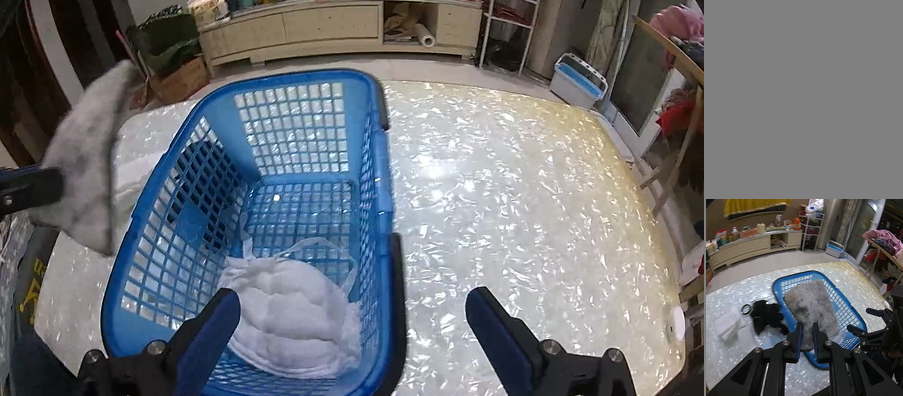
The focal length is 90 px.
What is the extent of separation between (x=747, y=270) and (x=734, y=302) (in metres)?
1.01

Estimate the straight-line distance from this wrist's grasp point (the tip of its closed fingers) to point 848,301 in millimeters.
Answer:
184

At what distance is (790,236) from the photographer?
4.451 feet

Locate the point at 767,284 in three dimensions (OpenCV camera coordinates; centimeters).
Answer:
(-17.6, -6.3, 41.8)

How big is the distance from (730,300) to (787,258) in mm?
1239

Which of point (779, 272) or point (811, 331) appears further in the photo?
point (779, 272)

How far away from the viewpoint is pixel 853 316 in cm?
25.1

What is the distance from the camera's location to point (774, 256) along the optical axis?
1381 mm

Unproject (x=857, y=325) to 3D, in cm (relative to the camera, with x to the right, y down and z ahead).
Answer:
(15.9, 8.3, 23.7)

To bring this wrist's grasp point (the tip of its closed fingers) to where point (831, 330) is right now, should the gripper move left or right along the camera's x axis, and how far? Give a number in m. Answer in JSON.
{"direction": "right", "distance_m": 0.038}

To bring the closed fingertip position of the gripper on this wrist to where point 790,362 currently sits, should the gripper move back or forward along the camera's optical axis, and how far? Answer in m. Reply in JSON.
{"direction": "back", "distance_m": 0.067}

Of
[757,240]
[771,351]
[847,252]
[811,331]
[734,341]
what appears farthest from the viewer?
[847,252]

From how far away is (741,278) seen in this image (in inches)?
38.91

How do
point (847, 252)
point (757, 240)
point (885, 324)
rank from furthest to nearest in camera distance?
1. point (847, 252)
2. point (757, 240)
3. point (885, 324)

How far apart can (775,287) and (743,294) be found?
0.782 feet

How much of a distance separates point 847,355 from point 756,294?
40.6 cm

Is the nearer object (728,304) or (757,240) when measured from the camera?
(728,304)

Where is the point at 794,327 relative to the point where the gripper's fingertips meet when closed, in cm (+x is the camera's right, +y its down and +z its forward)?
(-2.6, 2.6, 6.5)

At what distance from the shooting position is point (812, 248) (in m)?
1.72

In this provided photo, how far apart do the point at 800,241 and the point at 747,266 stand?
1050 millimetres

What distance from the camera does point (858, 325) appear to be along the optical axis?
23.6 centimetres

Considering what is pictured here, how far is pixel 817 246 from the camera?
178.0 cm

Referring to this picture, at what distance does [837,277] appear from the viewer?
1.772 feet

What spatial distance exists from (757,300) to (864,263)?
2235 mm

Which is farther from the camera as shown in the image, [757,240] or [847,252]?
[847,252]

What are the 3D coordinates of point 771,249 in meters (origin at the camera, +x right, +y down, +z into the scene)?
(-0.570, -0.818, 1.375)

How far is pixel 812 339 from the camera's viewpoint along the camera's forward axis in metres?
0.11
